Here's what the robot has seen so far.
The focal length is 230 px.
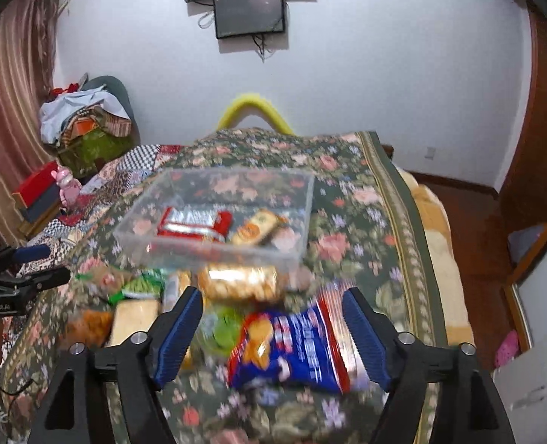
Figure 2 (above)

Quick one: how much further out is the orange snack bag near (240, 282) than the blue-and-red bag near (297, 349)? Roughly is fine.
3 cm
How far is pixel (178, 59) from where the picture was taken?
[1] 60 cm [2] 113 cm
2
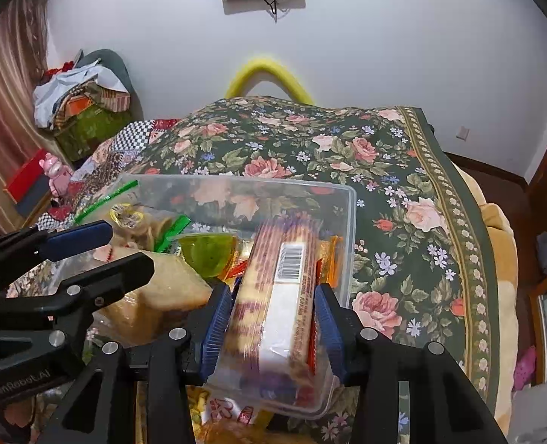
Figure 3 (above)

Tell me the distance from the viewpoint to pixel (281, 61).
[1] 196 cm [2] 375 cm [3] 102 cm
3
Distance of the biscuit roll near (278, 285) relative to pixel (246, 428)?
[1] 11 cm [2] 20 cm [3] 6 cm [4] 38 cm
1
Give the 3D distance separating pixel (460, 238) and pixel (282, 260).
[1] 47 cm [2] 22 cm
2
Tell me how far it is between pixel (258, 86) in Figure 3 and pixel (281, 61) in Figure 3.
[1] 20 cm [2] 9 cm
1
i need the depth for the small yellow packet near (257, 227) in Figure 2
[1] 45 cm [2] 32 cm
2
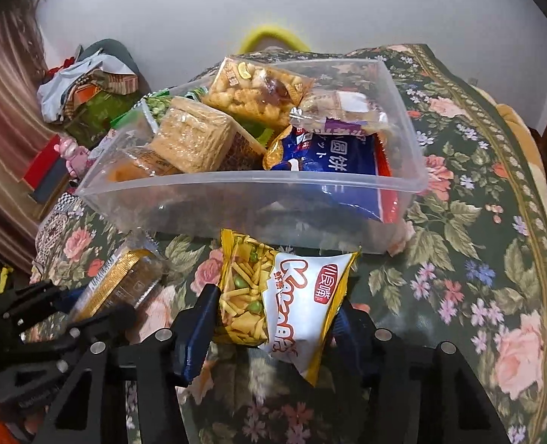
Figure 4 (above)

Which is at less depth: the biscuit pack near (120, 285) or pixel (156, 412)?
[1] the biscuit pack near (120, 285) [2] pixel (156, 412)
2
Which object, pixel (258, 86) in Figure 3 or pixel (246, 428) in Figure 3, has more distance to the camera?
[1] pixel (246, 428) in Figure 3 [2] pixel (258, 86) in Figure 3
2
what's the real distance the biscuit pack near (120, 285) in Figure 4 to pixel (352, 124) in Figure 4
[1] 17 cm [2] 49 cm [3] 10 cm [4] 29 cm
1
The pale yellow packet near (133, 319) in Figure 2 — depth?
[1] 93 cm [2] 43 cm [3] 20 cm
3
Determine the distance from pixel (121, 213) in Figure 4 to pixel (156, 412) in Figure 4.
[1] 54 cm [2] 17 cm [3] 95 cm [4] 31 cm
2
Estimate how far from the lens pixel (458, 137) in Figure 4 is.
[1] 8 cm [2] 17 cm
2
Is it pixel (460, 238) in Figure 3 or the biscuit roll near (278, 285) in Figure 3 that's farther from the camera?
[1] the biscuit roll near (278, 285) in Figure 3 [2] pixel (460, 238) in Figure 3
2
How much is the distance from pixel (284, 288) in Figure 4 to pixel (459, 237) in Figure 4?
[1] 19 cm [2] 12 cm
2
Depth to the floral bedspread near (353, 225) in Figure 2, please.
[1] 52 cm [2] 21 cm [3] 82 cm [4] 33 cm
4
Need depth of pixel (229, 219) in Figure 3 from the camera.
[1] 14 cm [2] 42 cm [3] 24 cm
3
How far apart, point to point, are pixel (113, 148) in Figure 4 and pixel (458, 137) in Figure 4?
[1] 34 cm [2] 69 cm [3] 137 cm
1
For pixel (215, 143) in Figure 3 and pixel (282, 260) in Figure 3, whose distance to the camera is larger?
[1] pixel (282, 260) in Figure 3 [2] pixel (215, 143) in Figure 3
2
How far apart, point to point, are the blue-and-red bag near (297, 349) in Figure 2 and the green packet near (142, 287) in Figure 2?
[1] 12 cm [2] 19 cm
2
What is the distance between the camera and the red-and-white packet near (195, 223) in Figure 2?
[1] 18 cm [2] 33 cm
2
